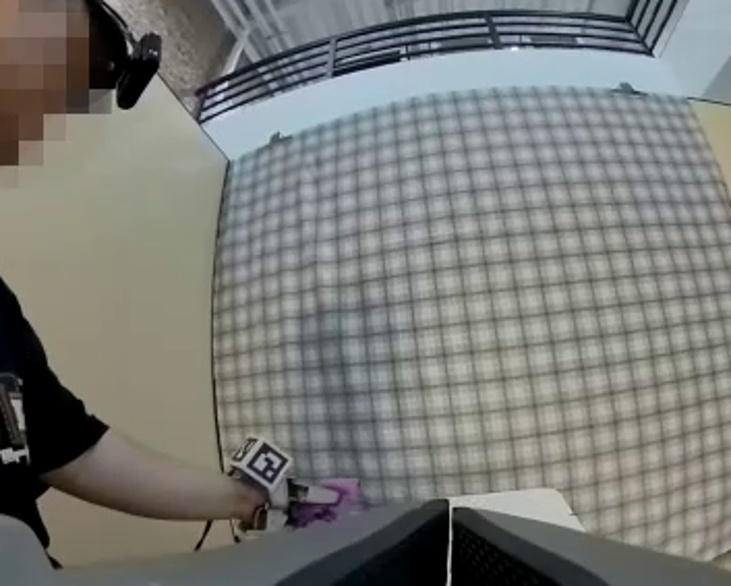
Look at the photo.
The spot at 686,232 is how far from the camera in centimeters? No need to be exact.
67 cm
The spot at 361,274 is how far from the camera in centimeters? No need to be exact.
98 cm
The spot at 396,301 is how far from the camera in centimeters? No need to be exact.
91 cm
The spot at 342,396 is how far from the camera in centimeters? No need to be exact.
89 cm
The spot at 261,555 is how far from the camera in centimeters? No need to be exact.
6 cm
The spot at 709,158 is how far from the camera in centimeters? No need to be exact.
70 cm
Can you tell how far the spot at 220,440 is from the camera in centimeters? No need to be exact.
104 cm
